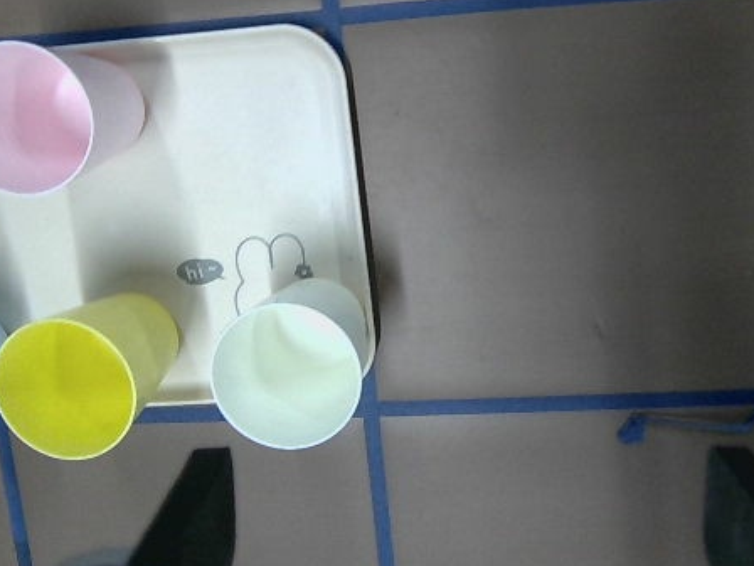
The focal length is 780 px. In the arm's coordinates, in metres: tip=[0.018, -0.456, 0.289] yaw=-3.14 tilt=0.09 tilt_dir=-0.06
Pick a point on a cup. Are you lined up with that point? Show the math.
Cup: pixel (36, 113)
Going straight down, the gripper lands at: (486, 227)
Offset right in the image ≈ -0.250 m
Offset up in the image ≈ 0.071 m
Image right, in the arm's axes = (cos(yaw), sin(yaw)) = (cos(-3.14), sin(-3.14)) = (-1.000, -0.002)
Image up, in the arm's axes = (-sin(yaw), cos(yaw)) = (0.002, -1.000)
Move = offset right * image right + offset up * image up = -0.250 * (-1.000, -0.002) + 0.071 * (0.002, -1.000) = (0.250, -0.070) m
Target = tip + move = (0.018, -0.456) + (0.250, -0.070) = (0.268, -0.526) m
Length of the move = sqrt(0.250^2 + (-0.070)^2) = 0.260 m
Lined up (within 0.02 m)? 0.260 >= 0.02, so no
